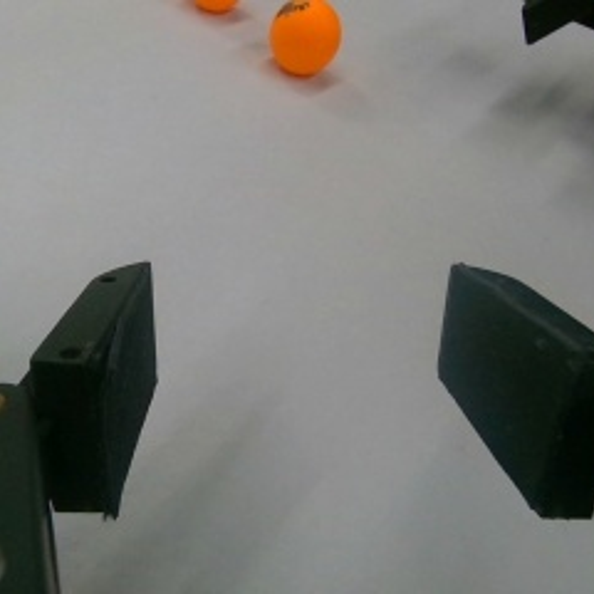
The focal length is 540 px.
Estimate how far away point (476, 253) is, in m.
0.240
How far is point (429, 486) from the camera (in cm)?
16.3
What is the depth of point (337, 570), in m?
0.143
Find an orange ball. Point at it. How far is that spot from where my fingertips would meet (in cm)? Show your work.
Where the fingertips would meet: at (292, 306), depth ~ 11.2 cm
Orange ball: at (305, 28), depth ~ 28.5 cm
Forward = object depth - fingertip depth = 28.5 - 11.2 = 17.3 cm
Right of the fingertips ~ 2.2 cm
Down from the fingertips ~ -14.5 cm
Total distance = sqrt(forward**2 + right**2 + down**2) = sqrt(17.3**2 + 2.2**2 + (-14.5)**2) = 22.7 cm
